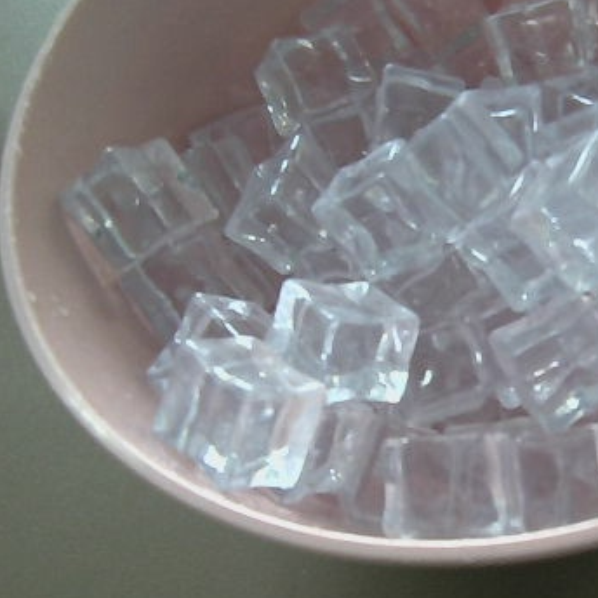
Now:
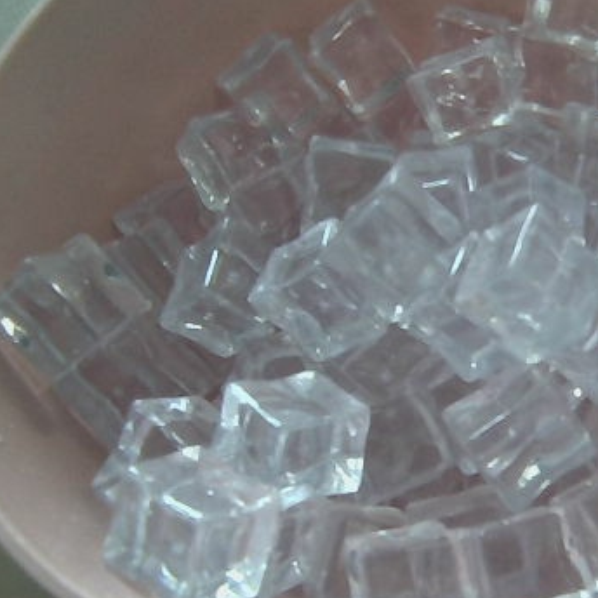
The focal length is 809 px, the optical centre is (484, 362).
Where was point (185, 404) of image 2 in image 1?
[242, 307]
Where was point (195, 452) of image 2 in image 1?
[248, 342]
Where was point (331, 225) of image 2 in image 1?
[397, 144]
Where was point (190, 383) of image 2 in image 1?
[248, 295]
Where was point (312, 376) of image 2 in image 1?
[365, 286]
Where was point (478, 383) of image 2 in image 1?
[529, 311]
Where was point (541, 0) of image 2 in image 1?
out of view
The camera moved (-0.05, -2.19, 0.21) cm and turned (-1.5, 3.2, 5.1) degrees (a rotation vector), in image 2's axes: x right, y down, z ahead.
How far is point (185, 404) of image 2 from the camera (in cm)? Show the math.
In image 1: (242, 307)
Lens distortion: small
With the camera's turn undone = (242, 307) rotated by (1.5, -3.2, -5.1) degrees = (186, 309)
Disparity in y = 309 - 404 = -95 px
Pixels from centre = 309 - 362 = -53 px
Depth = (focal length · move down - pixels from centre · move ahead) / disparity = (809 · (-2.19) - (-53) · 0.21) / (-95) = (-1771.71 - (-11.13)) / (-95) = -1760.58 / (-95) = 18.5 cm
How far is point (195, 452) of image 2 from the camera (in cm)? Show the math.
In image 1: (248, 342)
Lens distortion: small
With the camera's turn undone = (248, 342) rotated by (1.5, -3.2, -5.1) degrees = (196, 344)
Disparity in y = 344 - 452 = -108 px
Pixels from centre = 344 - 362 = -18 px
Depth = (focal length · move down - pixels from centre · move ahead) / disparity = (809 · (-2.19) - (-18) · 0.21) / (-108) = (-1771.71 - (-3.78)) / (-108) = -1767.93 / (-108) = 16.4 cm
